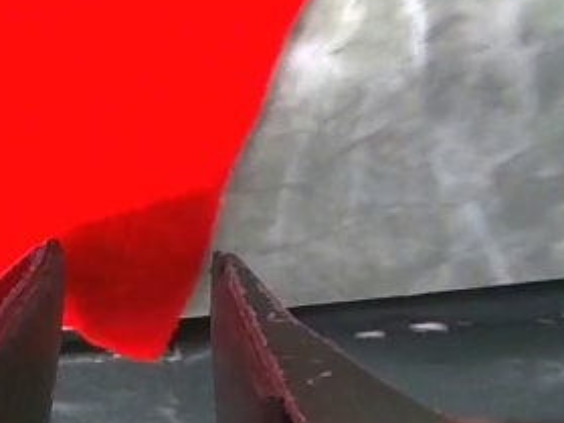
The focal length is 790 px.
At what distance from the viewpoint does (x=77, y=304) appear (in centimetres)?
16.1

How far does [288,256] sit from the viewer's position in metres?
0.154

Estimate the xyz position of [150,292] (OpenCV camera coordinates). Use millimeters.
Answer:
(-27, 16, 159)

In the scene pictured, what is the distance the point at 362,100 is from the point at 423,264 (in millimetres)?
34

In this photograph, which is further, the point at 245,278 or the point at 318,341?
the point at 245,278

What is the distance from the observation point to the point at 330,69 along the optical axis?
0.134 metres

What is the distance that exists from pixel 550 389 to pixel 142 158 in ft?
0.294

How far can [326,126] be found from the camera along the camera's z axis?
0.140m

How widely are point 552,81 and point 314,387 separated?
7.2 cm

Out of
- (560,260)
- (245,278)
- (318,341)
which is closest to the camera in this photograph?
(318,341)

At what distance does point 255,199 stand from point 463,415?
0.062m

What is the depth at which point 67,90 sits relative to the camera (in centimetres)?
13.8

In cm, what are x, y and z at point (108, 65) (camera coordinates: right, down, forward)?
(-3.1, -2.6, 13.6)

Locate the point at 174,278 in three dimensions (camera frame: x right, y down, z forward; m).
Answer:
(-0.021, 0.013, 0.157)

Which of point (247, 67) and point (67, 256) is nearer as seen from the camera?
point (247, 67)

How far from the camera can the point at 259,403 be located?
3.23 inches

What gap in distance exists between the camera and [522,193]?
0.468 feet

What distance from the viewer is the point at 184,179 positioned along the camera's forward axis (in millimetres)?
146

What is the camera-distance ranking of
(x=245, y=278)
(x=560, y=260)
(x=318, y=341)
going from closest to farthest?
(x=318, y=341), (x=245, y=278), (x=560, y=260)

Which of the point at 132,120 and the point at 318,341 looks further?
the point at 132,120

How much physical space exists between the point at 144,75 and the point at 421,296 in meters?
0.067

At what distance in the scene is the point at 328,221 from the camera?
14.9 cm
